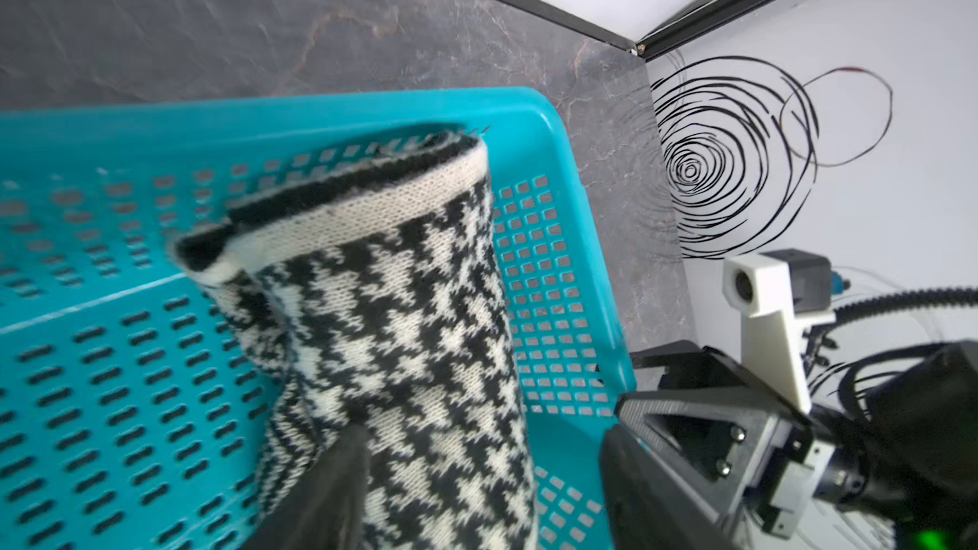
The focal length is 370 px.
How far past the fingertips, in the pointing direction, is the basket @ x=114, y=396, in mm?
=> 48
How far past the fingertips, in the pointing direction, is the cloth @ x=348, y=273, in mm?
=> 52
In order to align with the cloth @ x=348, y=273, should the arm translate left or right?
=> left
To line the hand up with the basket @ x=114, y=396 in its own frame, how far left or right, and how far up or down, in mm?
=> left 158 / down 42
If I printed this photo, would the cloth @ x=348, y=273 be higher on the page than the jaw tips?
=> yes
